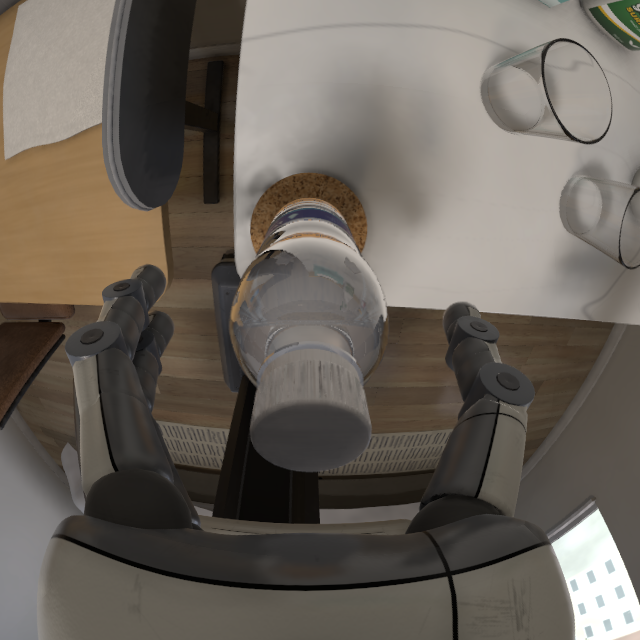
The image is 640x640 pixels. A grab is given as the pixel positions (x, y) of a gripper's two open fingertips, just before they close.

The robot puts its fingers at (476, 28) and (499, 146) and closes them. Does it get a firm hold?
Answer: No

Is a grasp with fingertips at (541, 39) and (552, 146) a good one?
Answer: Yes

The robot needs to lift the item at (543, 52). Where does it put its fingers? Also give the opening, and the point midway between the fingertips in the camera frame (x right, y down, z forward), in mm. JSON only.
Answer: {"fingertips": [[535, 39], [567, 147]], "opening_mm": 90, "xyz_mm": [176, -170, 132]}

